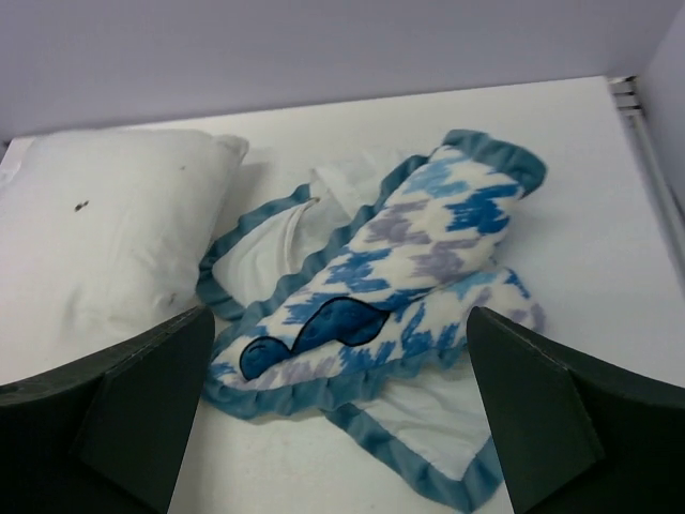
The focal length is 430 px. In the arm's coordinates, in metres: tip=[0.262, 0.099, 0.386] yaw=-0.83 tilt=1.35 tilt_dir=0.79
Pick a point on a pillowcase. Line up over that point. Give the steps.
Pillowcase: pixel (110, 211)
Spot straight below the gripper: (401, 430)
Offset right in the image ≈ -0.304 m
Offset up in the image ≈ 0.222 m
Image right, in the arm's axes = (cos(yaw), sin(yaw)) = (cos(-0.83), sin(-0.83)) = (0.675, -0.738)
Image up, in the arm's axes = (-sin(yaw), cos(yaw)) = (0.738, 0.675)
Move = offset right × image right + offset up × image up = -0.304 × (0.675, -0.738) + 0.222 × (0.738, 0.675) = (-0.041, 0.374) m
New position = tip + move = (0.262, 0.099) + (-0.041, 0.374) = (0.221, 0.473) m
Distance to move = √((-0.041)² + 0.374²) = 0.376 m
Lined up already (within 0.02 m)? 0.376 ≥ 0.02, so no
